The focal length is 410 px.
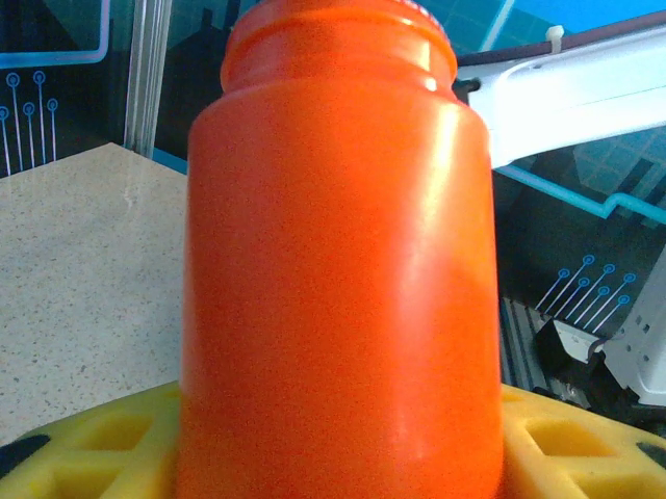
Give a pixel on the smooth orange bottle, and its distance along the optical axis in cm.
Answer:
[337,260], 4.9 cm

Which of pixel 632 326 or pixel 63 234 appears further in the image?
pixel 63 234

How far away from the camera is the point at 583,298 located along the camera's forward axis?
694 mm

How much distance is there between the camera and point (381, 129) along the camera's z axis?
50 millimetres

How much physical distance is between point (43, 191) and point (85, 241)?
0.398ft

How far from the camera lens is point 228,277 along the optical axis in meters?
0.051

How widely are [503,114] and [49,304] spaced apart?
17.14 inches

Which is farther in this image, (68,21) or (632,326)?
(68,21)

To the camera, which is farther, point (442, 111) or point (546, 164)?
point (546, 164)

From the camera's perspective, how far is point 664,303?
33.4 centimetres

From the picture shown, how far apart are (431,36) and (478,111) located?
0.187 meters

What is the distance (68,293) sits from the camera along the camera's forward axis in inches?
16.40

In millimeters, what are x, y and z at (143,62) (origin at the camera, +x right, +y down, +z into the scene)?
(-315, -309, 666)

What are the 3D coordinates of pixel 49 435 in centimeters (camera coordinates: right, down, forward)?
(-4.3, 2.8, 6.1)

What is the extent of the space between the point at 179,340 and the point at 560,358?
1.661 ft

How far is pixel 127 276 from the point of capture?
18.33 inches

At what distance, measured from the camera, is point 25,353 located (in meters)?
0.350

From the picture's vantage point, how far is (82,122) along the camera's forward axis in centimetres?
62.5
